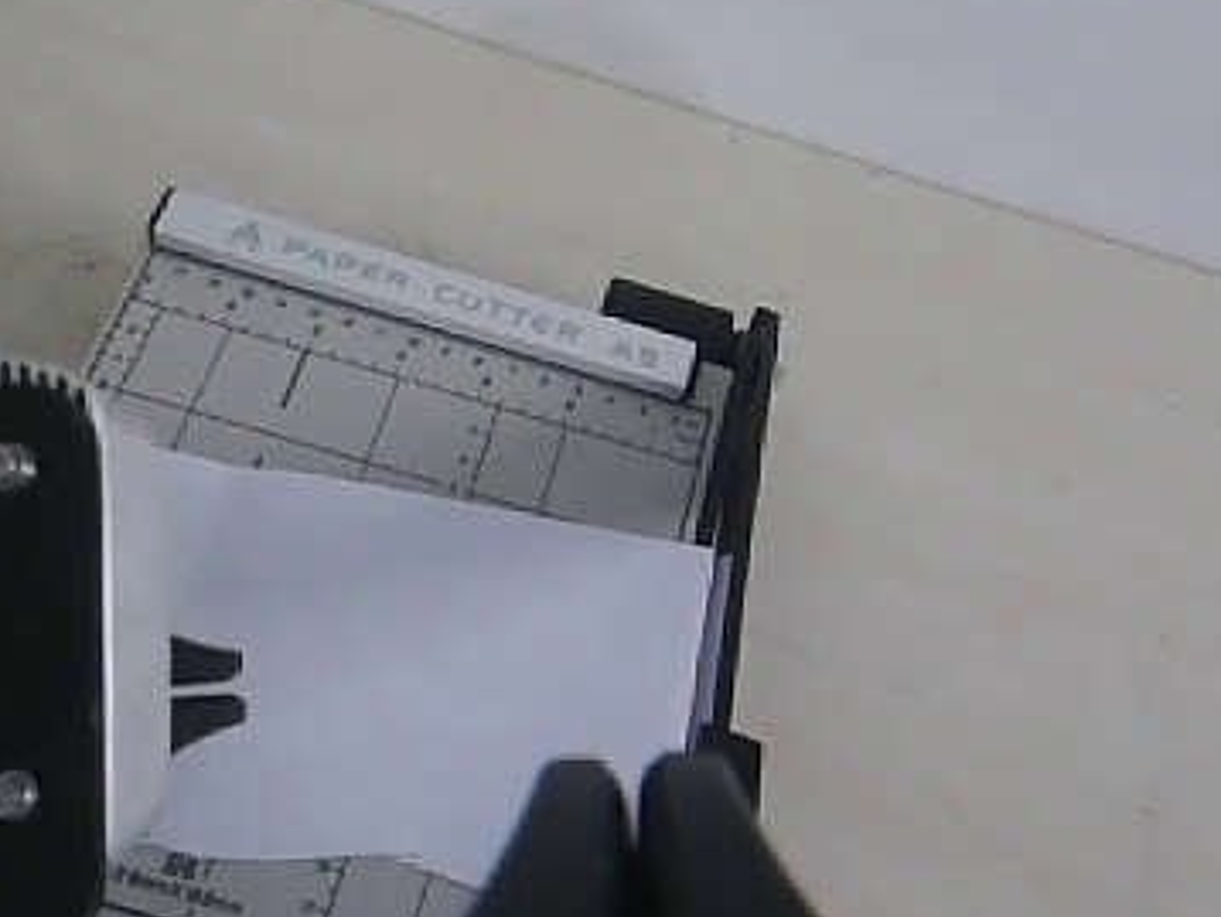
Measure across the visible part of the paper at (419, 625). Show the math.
True size: about 9.8 cm
Edge pixels: (386, 854), (438, 500)
Apparent size = sqrt((438 - 386)^2 + (854 - 500)^2) = 358 px
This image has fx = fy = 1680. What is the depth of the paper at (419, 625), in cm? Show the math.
Depth = focal length * true size / apparent size = 1680 * 9.8 / 358 = 46.0 cm
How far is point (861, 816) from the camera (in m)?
0.480
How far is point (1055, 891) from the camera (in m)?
0.478
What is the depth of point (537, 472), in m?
0.479
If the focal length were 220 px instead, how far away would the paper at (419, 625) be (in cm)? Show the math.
Depth = focal length * true size / apparent size = 220 * 9.8 / 358 = 6.0 cm
